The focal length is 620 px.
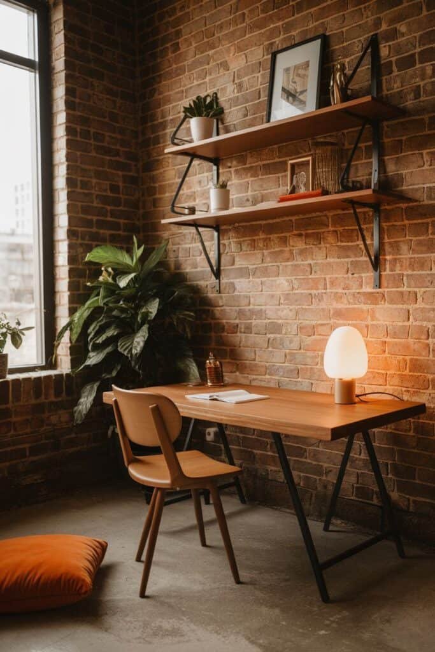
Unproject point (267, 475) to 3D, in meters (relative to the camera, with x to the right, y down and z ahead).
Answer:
(0.30, 0.88, 3.63)

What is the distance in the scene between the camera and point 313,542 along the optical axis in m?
2.72

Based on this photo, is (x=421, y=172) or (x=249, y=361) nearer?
(x=421, y=172)

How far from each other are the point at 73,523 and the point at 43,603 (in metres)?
1.00

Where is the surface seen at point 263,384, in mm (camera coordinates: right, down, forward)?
(274, 348, 3645)

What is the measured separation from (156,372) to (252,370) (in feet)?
1.96

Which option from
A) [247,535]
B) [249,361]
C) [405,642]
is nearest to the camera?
[405,642]

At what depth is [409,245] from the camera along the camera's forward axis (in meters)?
2.96

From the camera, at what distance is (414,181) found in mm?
2930

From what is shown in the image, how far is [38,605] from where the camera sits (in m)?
2.35

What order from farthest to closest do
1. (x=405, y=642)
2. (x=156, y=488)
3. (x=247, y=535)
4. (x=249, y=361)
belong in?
1. (x=249, y=361)
2. (x=247, y=535)
3. (x=156, y=488)
4. (x=405, y=642)

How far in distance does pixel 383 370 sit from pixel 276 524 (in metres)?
1.00

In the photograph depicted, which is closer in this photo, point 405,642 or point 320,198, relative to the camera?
point 405,642

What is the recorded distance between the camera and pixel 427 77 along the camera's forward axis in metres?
2.86

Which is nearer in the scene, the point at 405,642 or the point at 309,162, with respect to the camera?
the point at 405,642

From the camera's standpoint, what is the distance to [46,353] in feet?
13.3

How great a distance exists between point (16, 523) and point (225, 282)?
6.01ft

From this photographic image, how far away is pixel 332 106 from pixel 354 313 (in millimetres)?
1022

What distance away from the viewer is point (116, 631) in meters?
2.24

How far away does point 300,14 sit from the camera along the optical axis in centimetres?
336

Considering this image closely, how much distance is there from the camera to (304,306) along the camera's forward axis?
3.41 m

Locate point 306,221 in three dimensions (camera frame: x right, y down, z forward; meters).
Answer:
(0.49, -0.58, 3.40)

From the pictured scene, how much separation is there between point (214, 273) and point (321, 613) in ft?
7.00
